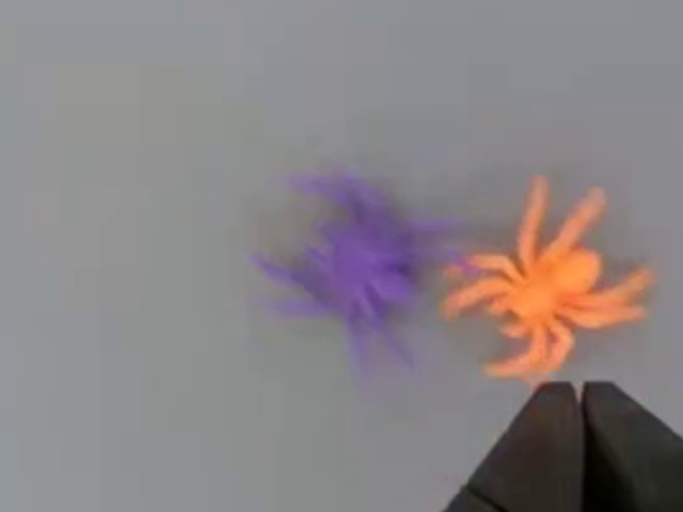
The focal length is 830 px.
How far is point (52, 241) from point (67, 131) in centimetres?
1.8

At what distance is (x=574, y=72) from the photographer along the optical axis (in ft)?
0.414

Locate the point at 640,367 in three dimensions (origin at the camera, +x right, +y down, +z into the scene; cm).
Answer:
(5.0, 1.9, 13.2)

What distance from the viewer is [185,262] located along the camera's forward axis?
141mm

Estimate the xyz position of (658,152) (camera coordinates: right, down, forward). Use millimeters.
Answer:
(51, -17, 126)

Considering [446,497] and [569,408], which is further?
[446,497]

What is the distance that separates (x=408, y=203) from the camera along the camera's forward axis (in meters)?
0.133

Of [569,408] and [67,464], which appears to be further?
[67,464]

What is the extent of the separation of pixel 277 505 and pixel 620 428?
0.079 m

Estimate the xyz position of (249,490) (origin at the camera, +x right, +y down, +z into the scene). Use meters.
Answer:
(-0.015, 0.040, 0.146)

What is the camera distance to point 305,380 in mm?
141

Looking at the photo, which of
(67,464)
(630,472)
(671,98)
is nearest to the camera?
(630,472)

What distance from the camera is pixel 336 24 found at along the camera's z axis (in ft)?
0.429

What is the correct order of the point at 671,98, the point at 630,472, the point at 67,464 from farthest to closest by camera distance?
the point at 67,464, the point at 671,98, the point at 630,472

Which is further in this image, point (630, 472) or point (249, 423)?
point (249, 423)

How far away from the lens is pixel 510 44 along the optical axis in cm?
12.7

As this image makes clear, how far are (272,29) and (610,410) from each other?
80mm

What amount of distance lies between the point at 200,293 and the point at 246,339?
0.010 m

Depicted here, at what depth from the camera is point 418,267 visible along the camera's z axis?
135 mm

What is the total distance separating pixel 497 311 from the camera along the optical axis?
0.439 ft

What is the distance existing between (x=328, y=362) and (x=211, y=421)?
0.022 metres

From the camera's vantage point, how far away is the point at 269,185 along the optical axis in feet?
0.448

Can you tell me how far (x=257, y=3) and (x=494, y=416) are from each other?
0.076m
